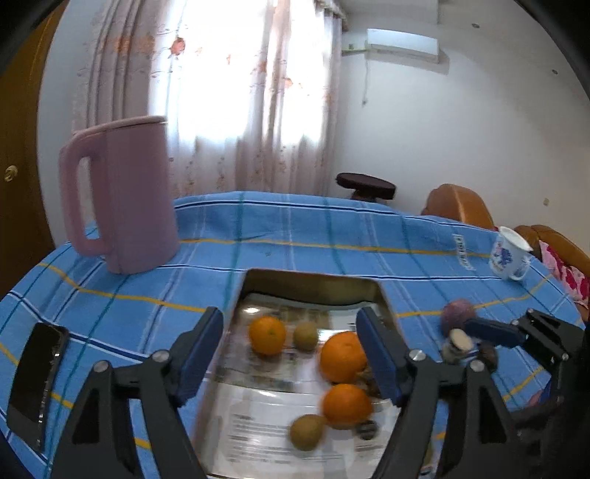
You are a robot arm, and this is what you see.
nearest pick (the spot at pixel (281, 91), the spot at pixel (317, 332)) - The spot at pixel (317, 332)
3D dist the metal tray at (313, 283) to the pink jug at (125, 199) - 25.5 cm
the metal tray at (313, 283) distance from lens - 24.0 cm
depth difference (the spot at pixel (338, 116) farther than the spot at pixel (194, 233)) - 179.6 cm
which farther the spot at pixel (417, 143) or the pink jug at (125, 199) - The spot at pixel (417, 143)
